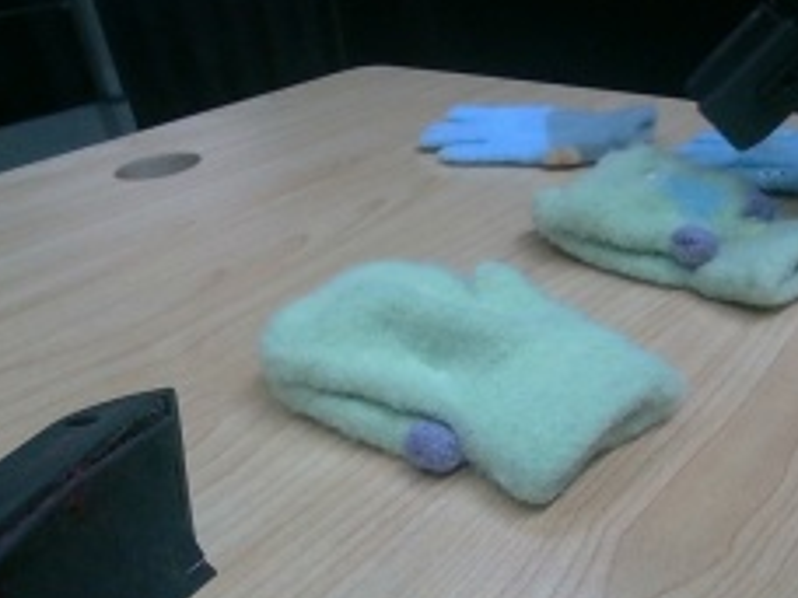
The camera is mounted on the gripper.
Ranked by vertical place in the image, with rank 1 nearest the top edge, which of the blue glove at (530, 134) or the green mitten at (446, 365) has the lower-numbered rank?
the blue glove
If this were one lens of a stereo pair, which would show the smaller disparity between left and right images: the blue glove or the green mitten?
the blue glove
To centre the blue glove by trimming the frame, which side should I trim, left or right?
left
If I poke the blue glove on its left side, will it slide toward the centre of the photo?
no
